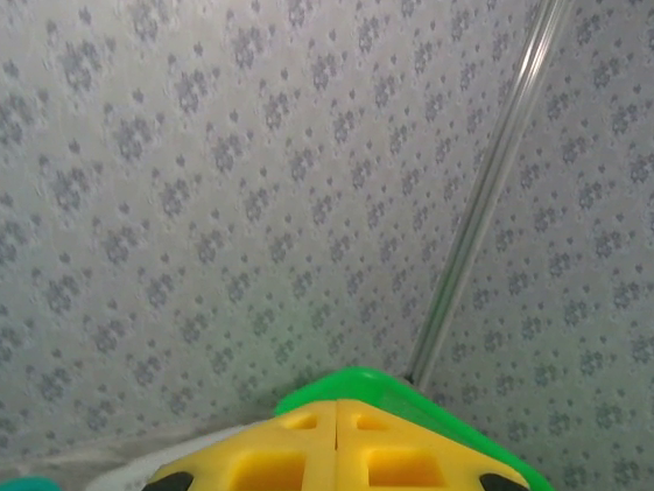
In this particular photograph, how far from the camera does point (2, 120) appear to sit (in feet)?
1.45

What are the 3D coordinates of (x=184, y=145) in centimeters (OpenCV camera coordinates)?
(-17.2, -12.1, 55.4)

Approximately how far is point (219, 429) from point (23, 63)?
0.56 metres

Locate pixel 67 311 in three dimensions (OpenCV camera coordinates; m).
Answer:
(-0.315, 0.081, 0.550)

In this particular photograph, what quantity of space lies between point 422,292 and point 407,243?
0.14 m

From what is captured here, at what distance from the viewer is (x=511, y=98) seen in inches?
33.72

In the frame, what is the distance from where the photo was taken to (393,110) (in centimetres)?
72.0

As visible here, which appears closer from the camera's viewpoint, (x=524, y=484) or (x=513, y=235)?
(x=524, y=484)

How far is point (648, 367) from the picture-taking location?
2.287 feet

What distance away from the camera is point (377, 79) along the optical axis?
0.68 meters

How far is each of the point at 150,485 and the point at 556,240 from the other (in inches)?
34.30

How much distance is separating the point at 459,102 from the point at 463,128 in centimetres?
5.2

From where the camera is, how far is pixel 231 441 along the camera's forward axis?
0.239ft

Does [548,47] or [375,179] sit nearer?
[375,179]

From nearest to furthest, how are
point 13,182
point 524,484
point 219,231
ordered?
point 524,484 < point 13,182 < point 219,231

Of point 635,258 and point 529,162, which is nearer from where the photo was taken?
point 635,258

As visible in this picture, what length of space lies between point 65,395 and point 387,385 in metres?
0.49

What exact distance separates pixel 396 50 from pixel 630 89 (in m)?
0.39

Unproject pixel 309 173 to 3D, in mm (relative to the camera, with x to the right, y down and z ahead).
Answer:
(-26, -106, 676)

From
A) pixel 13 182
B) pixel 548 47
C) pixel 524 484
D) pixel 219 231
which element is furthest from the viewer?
pixel 548 47

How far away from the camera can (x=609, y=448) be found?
73.6 centimetres

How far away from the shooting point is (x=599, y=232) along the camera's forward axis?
0.76 metres

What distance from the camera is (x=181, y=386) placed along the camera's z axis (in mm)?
691
